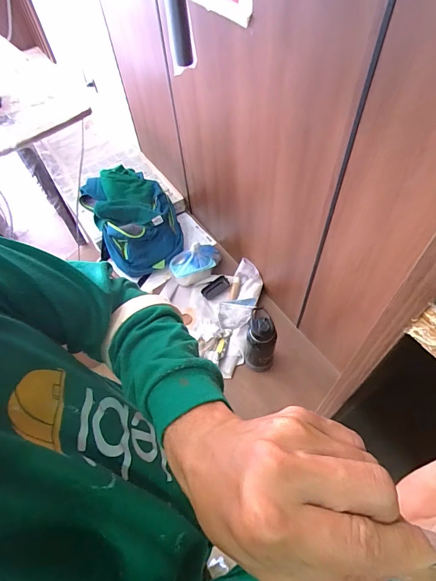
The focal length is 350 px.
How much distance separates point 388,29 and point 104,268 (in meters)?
0.468

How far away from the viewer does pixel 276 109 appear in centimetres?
83.3

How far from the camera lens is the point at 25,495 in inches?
8.18

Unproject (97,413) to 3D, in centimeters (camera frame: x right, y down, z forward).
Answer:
(-9.9, 10.1, 28.7)

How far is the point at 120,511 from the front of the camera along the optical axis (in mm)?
284

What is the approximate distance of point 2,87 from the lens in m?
1.268

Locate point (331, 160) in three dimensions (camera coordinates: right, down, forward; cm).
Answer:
(22.3, -25.5, 68.4)

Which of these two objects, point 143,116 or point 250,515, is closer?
point 250,515

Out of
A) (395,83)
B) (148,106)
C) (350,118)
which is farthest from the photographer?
(148,106)

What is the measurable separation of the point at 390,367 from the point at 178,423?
1.766ft

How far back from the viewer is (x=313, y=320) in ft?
3.474

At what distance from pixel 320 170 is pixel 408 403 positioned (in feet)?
1.600

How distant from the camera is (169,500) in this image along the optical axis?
340 mm

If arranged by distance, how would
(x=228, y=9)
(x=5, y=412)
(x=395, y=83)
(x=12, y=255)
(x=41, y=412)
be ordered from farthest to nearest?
(x=228, y=9), (x=395, y=83), (x=12, y=255), (x=41, y=412), (x=5, y=412)

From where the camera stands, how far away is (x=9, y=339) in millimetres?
225

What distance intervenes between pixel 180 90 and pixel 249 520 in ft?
4.005

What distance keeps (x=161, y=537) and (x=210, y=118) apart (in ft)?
3.523

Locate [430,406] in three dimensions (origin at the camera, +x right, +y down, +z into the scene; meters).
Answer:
(0.375, 0.205, 0.617)

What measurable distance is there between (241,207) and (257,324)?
1.457 feet

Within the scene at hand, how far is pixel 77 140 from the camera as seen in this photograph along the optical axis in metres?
1.498

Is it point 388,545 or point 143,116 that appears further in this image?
point 143,116

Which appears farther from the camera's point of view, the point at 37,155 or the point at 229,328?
the point at 37,155

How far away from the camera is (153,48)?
105.5cm
